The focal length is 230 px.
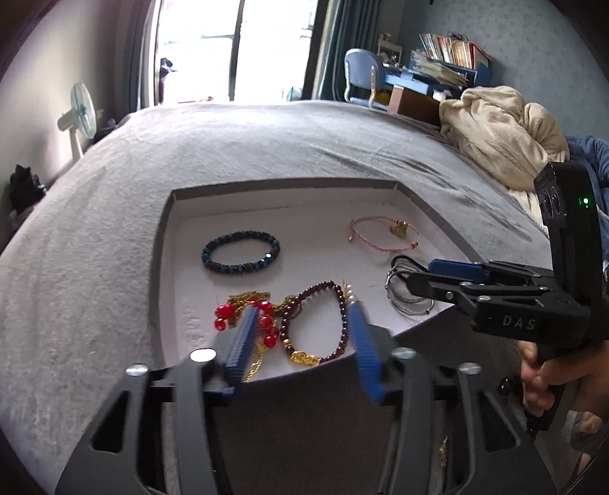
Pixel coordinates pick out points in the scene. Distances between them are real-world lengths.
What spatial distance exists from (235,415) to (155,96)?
274.0 cm

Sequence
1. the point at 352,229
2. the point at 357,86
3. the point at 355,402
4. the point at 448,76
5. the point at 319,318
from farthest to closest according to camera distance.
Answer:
the point at 357,86
the point at 448,76
the point at 352,229
the point at 319,318
the point at 355,402

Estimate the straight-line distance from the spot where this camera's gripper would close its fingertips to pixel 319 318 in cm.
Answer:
4.0

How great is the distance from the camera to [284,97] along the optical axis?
2148 millimetres

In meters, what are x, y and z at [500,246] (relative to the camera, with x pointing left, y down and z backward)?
(-0.339, -0.008, -0.302)

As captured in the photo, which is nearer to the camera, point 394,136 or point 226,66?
point 394,136

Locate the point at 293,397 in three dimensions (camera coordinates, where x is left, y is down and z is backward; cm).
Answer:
(0.7, 8.6, -12.0)

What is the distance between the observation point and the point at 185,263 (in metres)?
0.180

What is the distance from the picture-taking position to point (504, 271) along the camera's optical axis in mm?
148

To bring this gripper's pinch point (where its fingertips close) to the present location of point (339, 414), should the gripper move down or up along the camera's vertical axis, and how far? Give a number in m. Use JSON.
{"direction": "down", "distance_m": 0.062}

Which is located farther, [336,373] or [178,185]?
[178,185]

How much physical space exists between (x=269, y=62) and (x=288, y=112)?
194.6cm

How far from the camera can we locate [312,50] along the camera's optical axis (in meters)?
1.739

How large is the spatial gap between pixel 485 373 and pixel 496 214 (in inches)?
18.11

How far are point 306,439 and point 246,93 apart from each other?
2.791 meters

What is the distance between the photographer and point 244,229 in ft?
0.745

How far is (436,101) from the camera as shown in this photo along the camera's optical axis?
95.2 cm

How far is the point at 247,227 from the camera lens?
0.756 ft

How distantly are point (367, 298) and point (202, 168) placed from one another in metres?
0.296

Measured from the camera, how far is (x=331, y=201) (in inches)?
11.24

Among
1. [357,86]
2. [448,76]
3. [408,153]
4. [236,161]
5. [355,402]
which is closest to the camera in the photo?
[355,402]

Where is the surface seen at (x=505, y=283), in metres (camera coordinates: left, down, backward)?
(-0.176, 0.028, -0.147)

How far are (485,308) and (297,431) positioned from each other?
12.4cm

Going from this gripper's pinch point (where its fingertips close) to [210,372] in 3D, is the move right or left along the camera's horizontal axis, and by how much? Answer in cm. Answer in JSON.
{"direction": "left", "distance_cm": 3.2}

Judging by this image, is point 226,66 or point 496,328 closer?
point 496,328

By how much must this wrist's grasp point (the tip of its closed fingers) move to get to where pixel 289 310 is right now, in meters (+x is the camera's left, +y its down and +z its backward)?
(0.011, 0.007, -0.033)

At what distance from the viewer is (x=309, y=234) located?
0.781 feet
